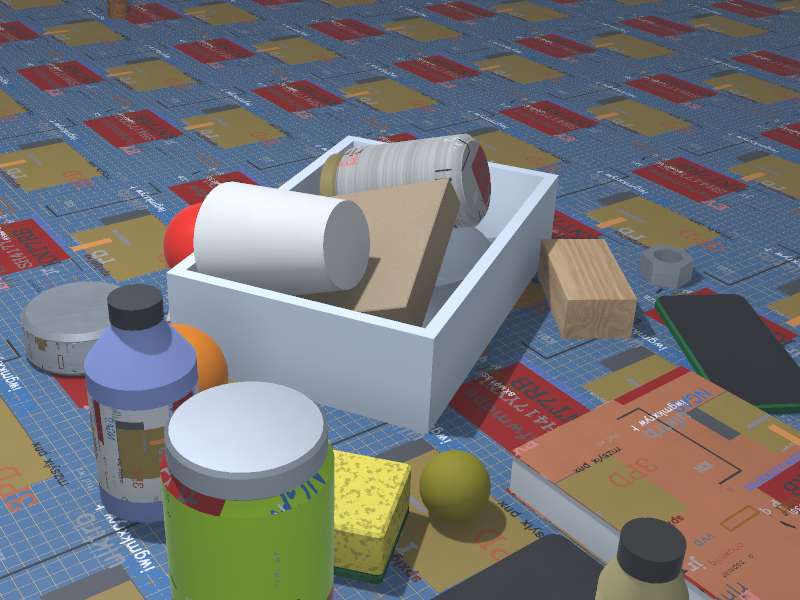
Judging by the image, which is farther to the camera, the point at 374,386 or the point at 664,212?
the point at 664,212

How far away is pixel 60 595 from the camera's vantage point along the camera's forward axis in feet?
1.935

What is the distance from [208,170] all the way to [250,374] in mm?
395

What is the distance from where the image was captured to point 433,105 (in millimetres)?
1304

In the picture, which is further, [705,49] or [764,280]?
[705,49]

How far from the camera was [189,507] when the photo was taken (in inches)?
18.06

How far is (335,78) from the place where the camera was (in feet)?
4.524

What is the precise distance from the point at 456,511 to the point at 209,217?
0.272 m

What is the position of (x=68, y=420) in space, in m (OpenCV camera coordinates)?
(-0.222, 0.081, 0.728)

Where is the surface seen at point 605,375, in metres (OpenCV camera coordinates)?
(0.152, 0.056, 0.801)

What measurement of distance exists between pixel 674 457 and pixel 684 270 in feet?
0.948

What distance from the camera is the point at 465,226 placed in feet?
2.842

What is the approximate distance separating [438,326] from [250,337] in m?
0.137

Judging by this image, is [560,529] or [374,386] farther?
[374,386]

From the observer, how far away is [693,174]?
3.757 ft

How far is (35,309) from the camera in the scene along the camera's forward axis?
0.784 meters

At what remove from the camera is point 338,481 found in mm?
625
